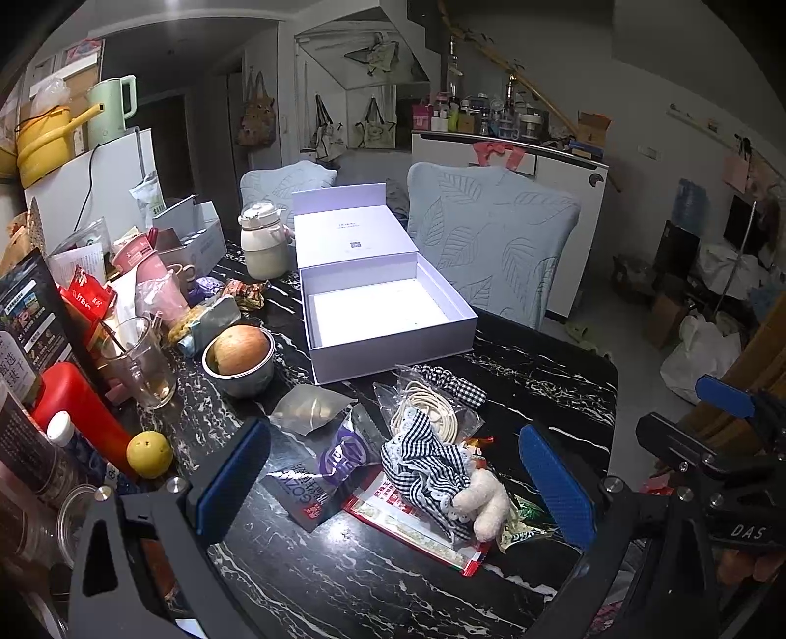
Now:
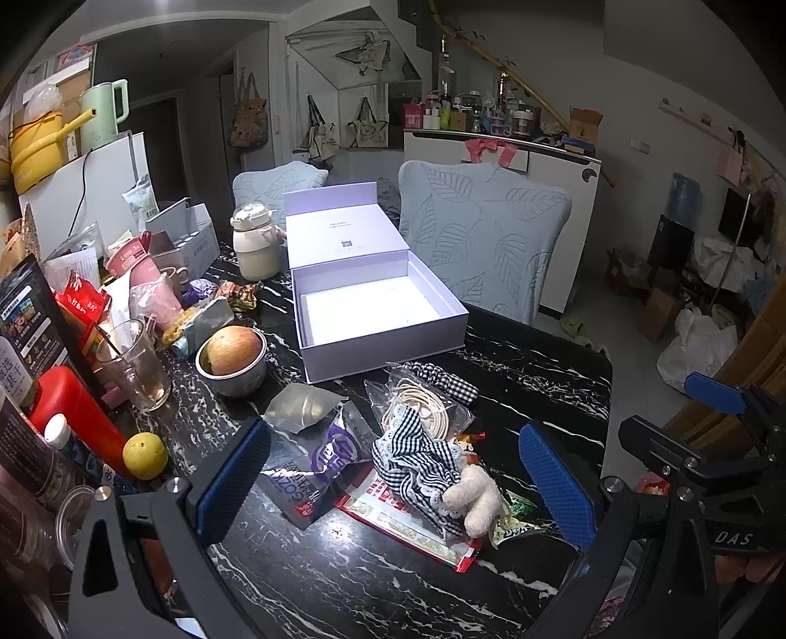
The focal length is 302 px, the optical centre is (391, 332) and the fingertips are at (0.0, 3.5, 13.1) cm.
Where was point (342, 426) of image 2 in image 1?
[351, 428]
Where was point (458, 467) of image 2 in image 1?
[467, 471]
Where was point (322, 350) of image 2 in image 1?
[330, 351]
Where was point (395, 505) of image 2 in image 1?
[403, 508]
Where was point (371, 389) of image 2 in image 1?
[380, 392]
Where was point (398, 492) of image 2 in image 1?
[407, 496]
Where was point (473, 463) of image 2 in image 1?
[482, 467]
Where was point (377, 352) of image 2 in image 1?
[386, 354]
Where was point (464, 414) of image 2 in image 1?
[473, 418]
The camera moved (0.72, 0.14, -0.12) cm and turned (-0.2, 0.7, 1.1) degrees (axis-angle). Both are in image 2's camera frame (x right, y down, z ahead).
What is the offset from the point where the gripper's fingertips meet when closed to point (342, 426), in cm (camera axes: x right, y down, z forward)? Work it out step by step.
Match in image 1: (351, 428)
Lens distortion: small
Corrected for the turn = (351, 428) rotated by (0.2, -0.7, -1.1) degrees = (349, 428)
Parallax in x = 349 - 342 = 7 px, too small to triangulate
Estimated depth ≈ 27.2 cm
Right of the camera ≈ -4.6 cm
Down from the camera ≈ 8.8 cm
Offset = (right, down, depth) - fingertips = (-4.6, 8.8, 27.2) - (0.0, 3.5, 13.1) = (-4.6, 5.3, 14.1) cm
Between the fingers? no
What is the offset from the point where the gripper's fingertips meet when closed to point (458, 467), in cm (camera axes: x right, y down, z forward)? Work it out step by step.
Match in image 1: (467, 471)
Lens distortion: too large to triangulate
Estimated depth ≈ 22.8 cm
Right of the camera ≈ 5.5 cm
Down from the camera ≈ 11.1 cm
Offset = (right, down, depth) - fingertips = (5.5, 11.1, 22.8) - (0.0, 3.5, 13.1) = (5.5, 7.6, 9.7) cm
Between the fingers? no
